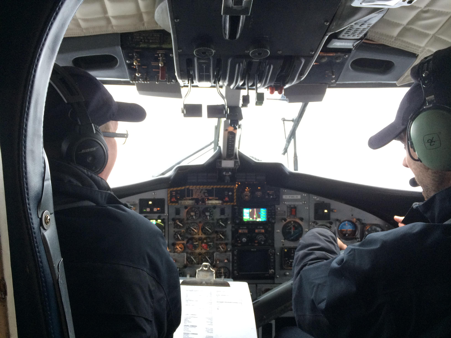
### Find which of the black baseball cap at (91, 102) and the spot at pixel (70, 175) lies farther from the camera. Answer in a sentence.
It's the black baseball cap at (91, 102).

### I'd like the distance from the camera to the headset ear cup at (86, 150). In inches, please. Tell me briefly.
Roughly 23.2 inches from the viewpoint.

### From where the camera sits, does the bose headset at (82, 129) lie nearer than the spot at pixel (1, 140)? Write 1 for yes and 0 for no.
0

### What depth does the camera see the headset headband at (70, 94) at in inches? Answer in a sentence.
The headset headband at (70, 94) sits about 21.9 inches away.

